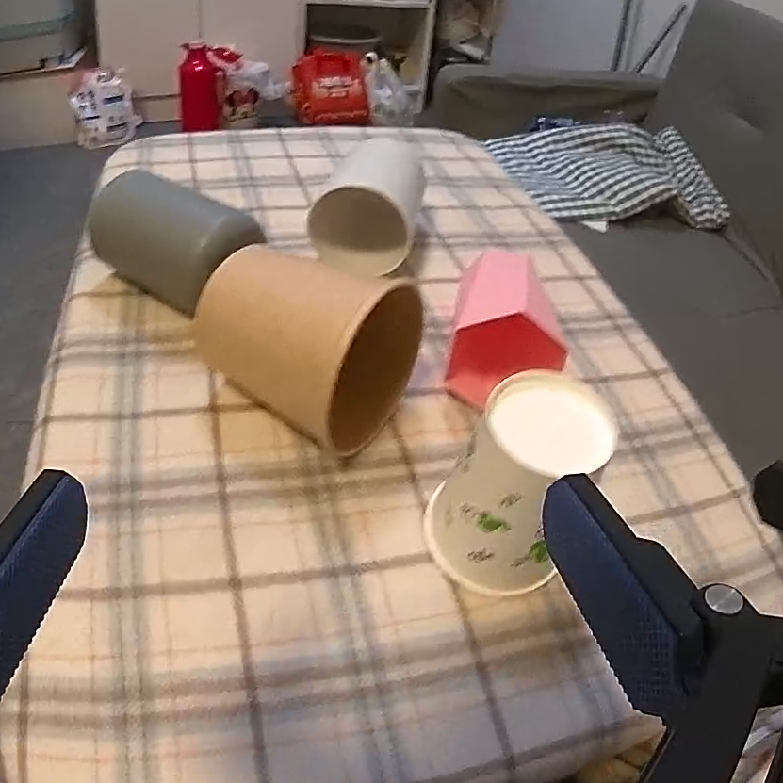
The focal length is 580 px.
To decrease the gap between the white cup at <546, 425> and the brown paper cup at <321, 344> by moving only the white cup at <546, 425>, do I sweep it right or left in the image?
left
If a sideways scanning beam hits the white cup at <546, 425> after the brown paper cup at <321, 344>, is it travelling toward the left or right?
right
